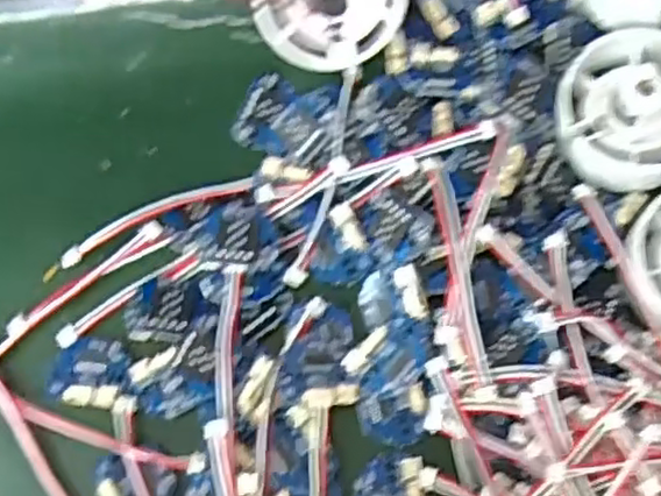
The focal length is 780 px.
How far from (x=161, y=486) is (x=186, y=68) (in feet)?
0.527

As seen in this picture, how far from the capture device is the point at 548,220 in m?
0.272

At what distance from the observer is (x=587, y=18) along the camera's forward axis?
0.978ft

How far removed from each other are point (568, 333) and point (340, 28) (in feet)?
0.474

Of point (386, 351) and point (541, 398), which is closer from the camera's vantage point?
point (541, 398)

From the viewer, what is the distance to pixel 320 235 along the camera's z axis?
0.285 metres

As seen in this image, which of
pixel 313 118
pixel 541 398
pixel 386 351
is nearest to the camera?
pixel 541 398

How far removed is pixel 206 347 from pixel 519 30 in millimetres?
167

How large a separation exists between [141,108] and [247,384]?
0.124 m

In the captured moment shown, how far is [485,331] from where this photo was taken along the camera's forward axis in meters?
0.265

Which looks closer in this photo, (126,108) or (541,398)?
(541,398)

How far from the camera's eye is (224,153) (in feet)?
1.003

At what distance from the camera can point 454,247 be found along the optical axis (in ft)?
0.868

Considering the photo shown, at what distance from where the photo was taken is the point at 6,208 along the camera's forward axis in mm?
314

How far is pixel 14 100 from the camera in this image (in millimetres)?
325

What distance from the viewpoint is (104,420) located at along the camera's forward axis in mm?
274

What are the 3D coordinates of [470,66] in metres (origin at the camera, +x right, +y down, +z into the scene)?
(0.055, -0.070, 0.297)

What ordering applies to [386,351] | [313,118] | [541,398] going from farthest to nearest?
[313,118]
[386,351]
[541,398]

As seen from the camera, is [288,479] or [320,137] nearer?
[288,479]

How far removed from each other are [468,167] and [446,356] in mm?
68

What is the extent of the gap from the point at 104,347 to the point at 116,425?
0.028 metres

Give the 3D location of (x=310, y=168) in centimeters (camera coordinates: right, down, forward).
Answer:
(-0.7, -3.0, 29.4)

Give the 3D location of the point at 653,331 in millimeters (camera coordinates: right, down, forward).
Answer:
(108, 28, 251)
